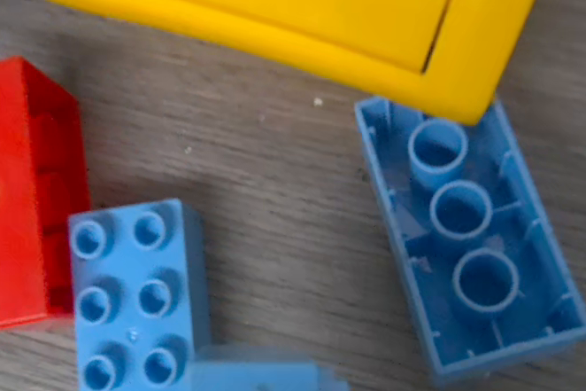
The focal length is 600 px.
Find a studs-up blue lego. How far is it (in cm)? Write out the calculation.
Location: (137, 247)
Endpoints: (77, 341), (208, 333)
Size in pixels = √((208 − 77)² + (341 − 333)²) = 131 px
Actual size ≈ 3.4 cm
Distance from the camera = focal length × actual size / size in pixels = 600 × 3.4 / 131 = 15.6 cm
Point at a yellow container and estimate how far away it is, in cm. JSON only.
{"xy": [403, 26], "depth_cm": 12.8}
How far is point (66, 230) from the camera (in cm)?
16.5
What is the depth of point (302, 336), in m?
0.16
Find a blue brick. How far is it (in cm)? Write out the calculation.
Location: (491, 292)
Endpoints: (442, 119), (515, 363)
Size in pixels = √((515 − 442)² + (363 − 119)²) = 255 px
Actual size ≈ 5.5 cm
Distance from the camera = focal length × actual size / size in pixels = 600 × 5.5 / 255 = 12.9 cm
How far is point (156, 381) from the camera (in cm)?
14.6
